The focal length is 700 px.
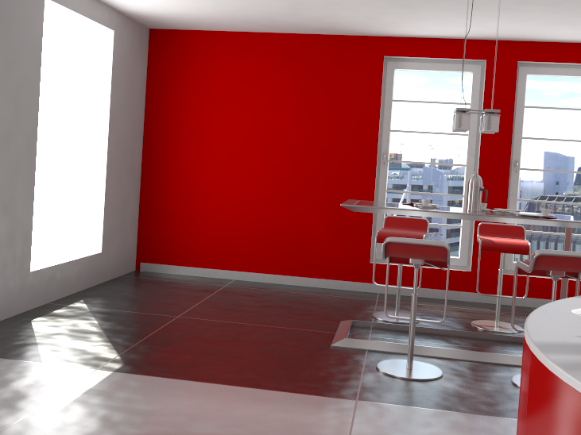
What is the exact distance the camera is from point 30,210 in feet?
17.5

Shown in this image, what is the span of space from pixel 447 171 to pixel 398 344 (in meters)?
2.70

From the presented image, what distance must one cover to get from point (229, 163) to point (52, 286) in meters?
2.34

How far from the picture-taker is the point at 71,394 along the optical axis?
12.0 feet

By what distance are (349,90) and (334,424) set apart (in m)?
4.31

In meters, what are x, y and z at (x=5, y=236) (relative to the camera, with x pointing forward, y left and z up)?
(5.04, 2.04, -0.13)

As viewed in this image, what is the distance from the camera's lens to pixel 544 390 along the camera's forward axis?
1538 millimetres

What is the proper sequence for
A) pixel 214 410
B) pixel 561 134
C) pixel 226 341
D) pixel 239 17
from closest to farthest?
1. pixel 214 410
2. pixel 226 341
3. pixel 239 17
4. pixel 561 134

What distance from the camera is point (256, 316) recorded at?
5.77 meters

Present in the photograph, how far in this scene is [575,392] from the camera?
1.39 m

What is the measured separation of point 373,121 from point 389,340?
8.71 ft

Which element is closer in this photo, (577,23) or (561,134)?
(577,23)

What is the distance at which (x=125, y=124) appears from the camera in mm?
7018

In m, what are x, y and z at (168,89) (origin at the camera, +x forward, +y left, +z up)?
(7.43, 1.30, 1.36)

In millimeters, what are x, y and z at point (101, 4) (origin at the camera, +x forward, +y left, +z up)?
(6225, 1697, 1913)

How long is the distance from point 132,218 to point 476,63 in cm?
388

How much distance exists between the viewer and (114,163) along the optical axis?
6811mm

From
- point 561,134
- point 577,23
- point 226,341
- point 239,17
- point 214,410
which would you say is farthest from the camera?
point 561,134

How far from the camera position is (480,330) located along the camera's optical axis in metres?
5.80

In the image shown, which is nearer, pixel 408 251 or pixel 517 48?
pixel 408 251

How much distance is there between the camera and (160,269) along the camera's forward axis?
24.8 feet

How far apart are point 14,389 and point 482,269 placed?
15.6 ft
